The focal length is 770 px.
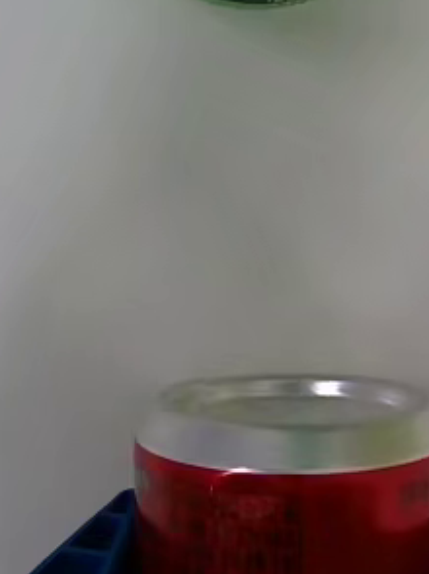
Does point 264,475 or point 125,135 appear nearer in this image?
point 264,475

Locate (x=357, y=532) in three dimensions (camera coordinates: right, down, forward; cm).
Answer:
(2.1, 3.6, 11.1)

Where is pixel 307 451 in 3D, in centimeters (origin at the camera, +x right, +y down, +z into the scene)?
(1.4, 2.4, 11.2)

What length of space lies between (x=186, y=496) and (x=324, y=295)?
0.181ft

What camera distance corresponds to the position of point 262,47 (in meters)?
0.151

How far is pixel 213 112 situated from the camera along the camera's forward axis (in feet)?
0.495

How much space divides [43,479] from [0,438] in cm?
1.1

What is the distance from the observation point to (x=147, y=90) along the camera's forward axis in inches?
5.89

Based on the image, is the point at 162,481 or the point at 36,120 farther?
the point at 36,120

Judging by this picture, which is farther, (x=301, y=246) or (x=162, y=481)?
(x=301, y=246)

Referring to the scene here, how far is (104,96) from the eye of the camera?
149mm

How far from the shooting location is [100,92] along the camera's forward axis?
0.488ft

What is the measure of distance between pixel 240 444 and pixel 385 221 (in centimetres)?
6.3

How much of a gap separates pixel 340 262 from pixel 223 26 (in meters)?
0.052

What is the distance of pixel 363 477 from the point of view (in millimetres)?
112

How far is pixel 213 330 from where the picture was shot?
6.02 inches

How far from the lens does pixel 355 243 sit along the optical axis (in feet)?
0.508

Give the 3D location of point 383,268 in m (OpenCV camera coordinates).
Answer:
(0.035, -0.004, 0.156)

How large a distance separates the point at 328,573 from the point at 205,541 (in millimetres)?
19

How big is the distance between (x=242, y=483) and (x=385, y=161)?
7.6 centimetres

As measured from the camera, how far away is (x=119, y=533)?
13.3 centimetres
